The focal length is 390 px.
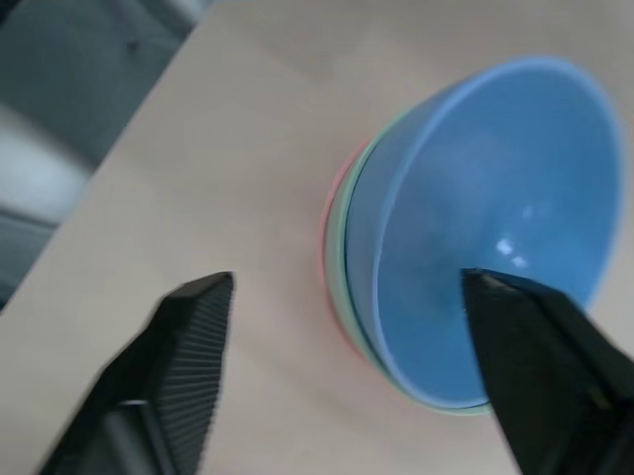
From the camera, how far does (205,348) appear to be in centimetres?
7.8

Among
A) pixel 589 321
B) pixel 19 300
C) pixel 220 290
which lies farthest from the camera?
pixel 19 300

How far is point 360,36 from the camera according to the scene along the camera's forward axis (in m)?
0.23

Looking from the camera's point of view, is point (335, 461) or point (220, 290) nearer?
point (220, 290)

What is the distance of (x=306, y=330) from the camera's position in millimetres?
219

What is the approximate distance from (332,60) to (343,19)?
25mm

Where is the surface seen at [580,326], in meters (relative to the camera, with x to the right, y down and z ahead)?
(0.045, 0.015, 0.066)

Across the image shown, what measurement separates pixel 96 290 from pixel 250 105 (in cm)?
12.8

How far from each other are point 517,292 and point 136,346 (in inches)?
2.82

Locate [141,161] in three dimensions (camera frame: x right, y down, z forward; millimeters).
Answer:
(-90, -40, 204)

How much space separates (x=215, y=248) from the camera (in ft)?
0.70

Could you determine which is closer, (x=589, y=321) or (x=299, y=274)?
(x=589, y=321)

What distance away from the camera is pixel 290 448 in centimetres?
22.3

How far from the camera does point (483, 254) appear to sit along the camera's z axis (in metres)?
0.19

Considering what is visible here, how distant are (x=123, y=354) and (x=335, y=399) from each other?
185 millimetres

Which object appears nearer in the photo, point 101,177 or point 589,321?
point 589,321

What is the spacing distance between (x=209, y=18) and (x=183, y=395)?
0.675 ft

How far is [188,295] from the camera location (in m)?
0.08

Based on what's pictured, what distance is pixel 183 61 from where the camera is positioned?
20.6 centimetres

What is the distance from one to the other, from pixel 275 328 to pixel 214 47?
0.16 metres

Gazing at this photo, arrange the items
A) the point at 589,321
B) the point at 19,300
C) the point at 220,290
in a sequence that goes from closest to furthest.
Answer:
the point at 589,321 → the point at 220,290 → the point at 19,300

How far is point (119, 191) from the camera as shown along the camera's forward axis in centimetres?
20.2

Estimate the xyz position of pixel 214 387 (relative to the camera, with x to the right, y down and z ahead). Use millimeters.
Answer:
(-21, 32, 82)
